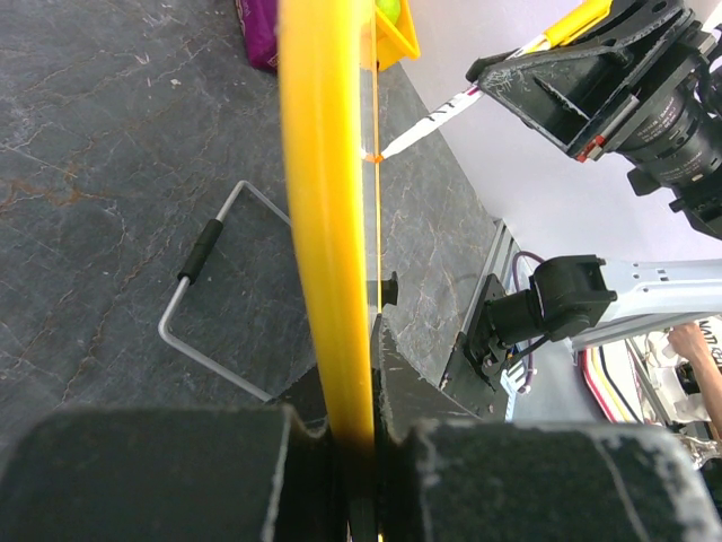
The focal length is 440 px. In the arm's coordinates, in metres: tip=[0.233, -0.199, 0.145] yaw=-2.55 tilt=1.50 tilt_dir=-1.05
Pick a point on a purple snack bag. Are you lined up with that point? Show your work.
Purple snack bag: at (260, 33)
Where the gripper would land if lowered straight down: (168, 416)
Offset right in the picture ≈ -0.015 m (measured in the arm's xy plane; from this camera angle, the point appears right of the landing spot)
Offset up in the picture ≈ 0.328 m
Picture right, in the arm's axes = (cos(yaw), sin(yaw)) = (cos(-2.55), sin(-2.55)) = (-0.830, -0.558)
Picture up, in the arm's axes = (-sin(yaw), cos(yaw)) = (0.558, -0.830)
Move = offset right · picture right + offset up · picture up = -0.015 · (-0.830, -0.558) + 0.328 · (0.558, -0.830) = (0.195, -0.264) m
Goal = tip + move = (0.233, -0.199) + (0.195, -0.264) = (0.428, -0.463) m
Distance to move = √(0.195² + (-0.264)²) = 0.328 m
Lined up (within 0.02 m)? 0.328 ≥ 0.02, so no
